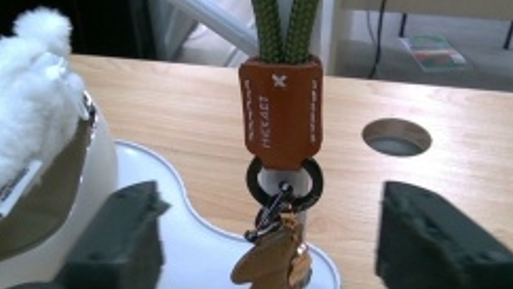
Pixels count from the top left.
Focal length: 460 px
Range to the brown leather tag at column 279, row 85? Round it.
Roughly 0.14 metres
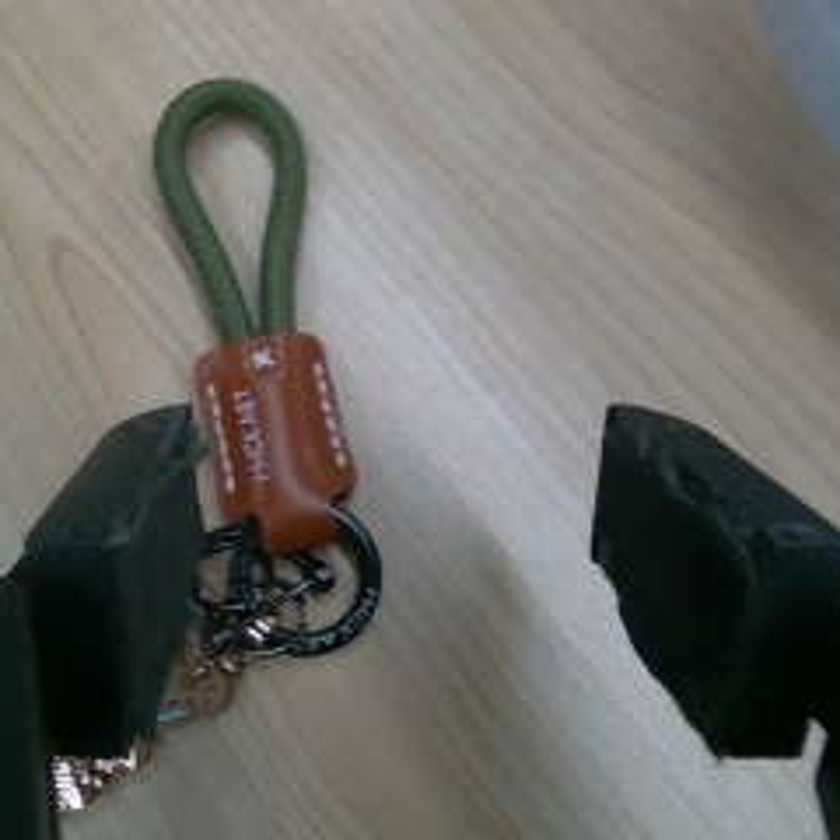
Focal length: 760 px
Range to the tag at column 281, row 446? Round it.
Roughly 0.14 metres
